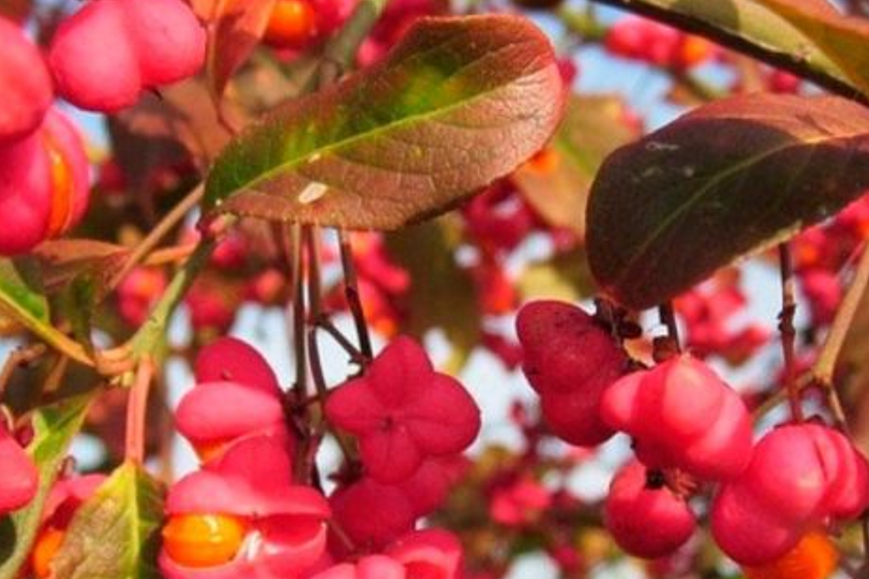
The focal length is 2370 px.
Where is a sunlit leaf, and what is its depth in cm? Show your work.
Pixel: (401, 128)
Endpoints: (213, 207), (555, 64)
Span in the image = √((555 − 213)² + (207 − 64)²) = 371 px
True span ≈ 3.1 cm
Distance = focal length × true span / span in the image = 2370 × 3.1 / 371 = 19.8 cm
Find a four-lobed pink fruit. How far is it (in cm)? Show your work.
Pixel: (125, 49)
Endpoints: (53, 74), (198, 21)
Span in the image = √((198 − 53)² + (74 − 21)²) = 154 px
True span ≈ 1.3 cm
Distance = focal length × true span / span in the image = 2370 × 1.3 / 154 = 20.0 cm
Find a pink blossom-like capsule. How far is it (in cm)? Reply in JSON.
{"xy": [256, 527], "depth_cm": 20.1}
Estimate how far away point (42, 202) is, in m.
0.177
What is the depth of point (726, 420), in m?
0.194
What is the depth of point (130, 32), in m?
0.200
